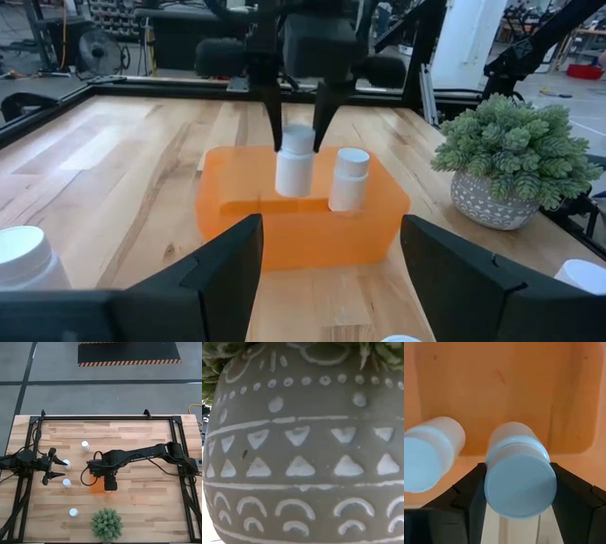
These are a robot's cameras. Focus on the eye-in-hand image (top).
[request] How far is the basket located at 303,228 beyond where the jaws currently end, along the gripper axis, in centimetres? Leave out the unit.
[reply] 13.2
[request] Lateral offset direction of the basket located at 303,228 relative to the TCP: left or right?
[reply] left
